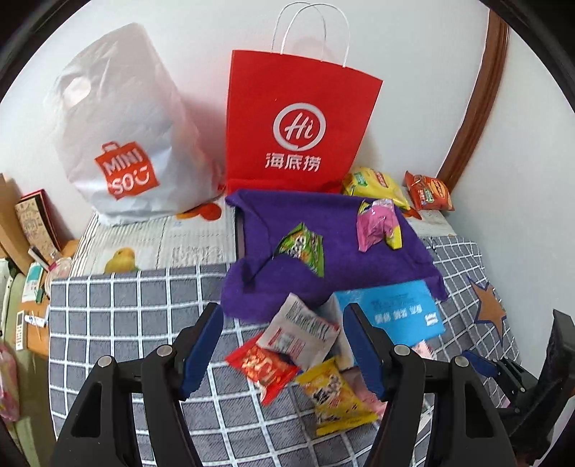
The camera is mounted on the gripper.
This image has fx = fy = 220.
Operator: What's the camera's distance to the surface at 222,405?
(A) 19 cm (B) 31 cm (C) 11 cm
Robot: (A)
Operator: Tell me how far into the scene the surface at 285,239 sits, measured from the camera.
(A) 30 cm (B) 14 cm
Robot: (A)
Operator: how about the surface at 256,162, is it farther than 16 cm from the camera
(A) Yes (B) No
Robot: (A)
Operator: Could you estimate how far the surface at 415,196 is from the camera?
(A) 6 cm (B) 13 cm (C) 52 cm (D) 26 cm
Robot: (C)
Operator: depth from camera for the surface at 125,355
(A) 19 cm (B) 11 cm (C) 33 cm
Robot: (A)
Operator: What's the range from the camera to the surface at 160,336?
(A) 22 cm (B) 107 cm (C) 63 cm (D) 37 cm
Robot: (A)
Operator: Give me the range from the camera to the surface at 249,303.
(A) 24 cm (B) 15 cm
Robot: (A)
